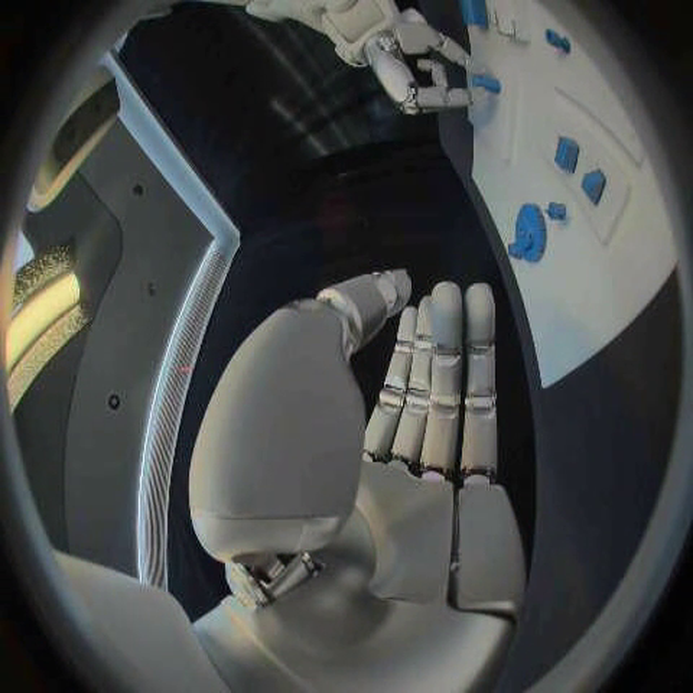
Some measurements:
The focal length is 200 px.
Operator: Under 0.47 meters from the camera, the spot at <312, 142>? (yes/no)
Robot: No.
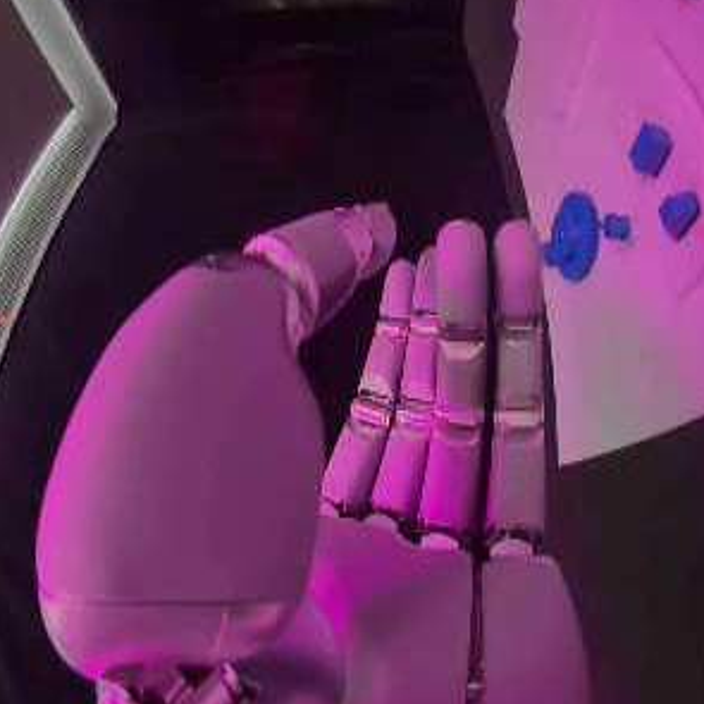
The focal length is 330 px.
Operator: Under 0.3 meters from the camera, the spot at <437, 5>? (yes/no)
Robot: No.
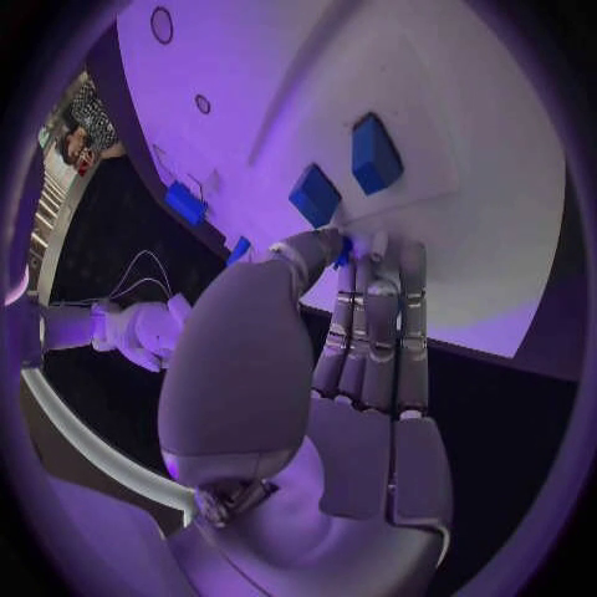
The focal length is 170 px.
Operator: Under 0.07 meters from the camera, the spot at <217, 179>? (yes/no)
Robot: No.
